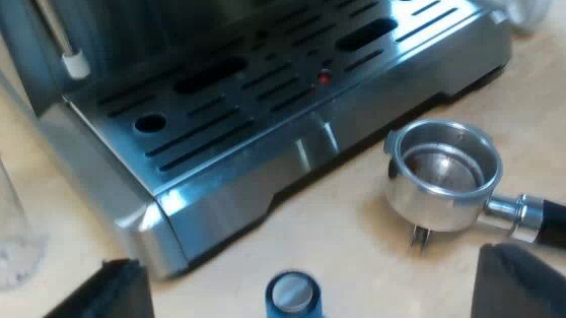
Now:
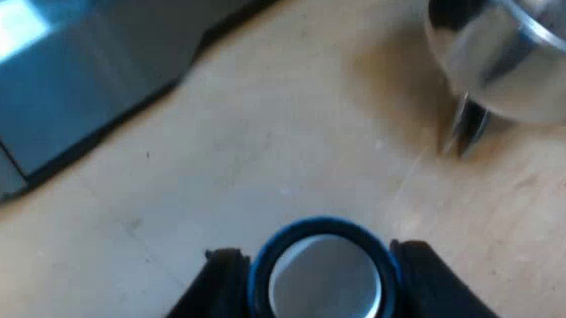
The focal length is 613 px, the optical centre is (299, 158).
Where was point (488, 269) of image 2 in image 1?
[431, 317]
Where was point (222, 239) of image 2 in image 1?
hidden
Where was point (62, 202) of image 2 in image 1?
[204, 280]
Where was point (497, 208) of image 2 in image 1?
[440, 285]
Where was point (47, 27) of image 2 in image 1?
[202, 193]
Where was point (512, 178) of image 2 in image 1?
[452, 268]
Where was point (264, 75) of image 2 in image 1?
[310, 216]
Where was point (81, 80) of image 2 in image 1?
[216, 217]
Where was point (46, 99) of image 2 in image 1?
[200, 225]
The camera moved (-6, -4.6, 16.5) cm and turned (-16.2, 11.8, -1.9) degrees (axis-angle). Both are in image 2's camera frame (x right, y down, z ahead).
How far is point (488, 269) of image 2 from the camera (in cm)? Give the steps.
Same point in image 1: (431, 317)
Lens distortion: small
Corrected for the turn = (431, 317) rotated by (16.2, -11.8, 1.9) degrees = (298, 140)
Parallax in x = 298 - 488 = -190 px
Pixels from centre = 298 - 299 = -1 px
Depth = (focal length * move right - pixels from centre * move ahead) / parallax = (613 * (-6) - (-1) * 16.5) / (-190) = (-3678 - (-16.5)) / (-190) = -3661.5 / (-190) = 19.3 cm
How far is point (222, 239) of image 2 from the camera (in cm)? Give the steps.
Same point in image 1: hidden, so can't triangulate
Estimated depth: about 18.4 cm
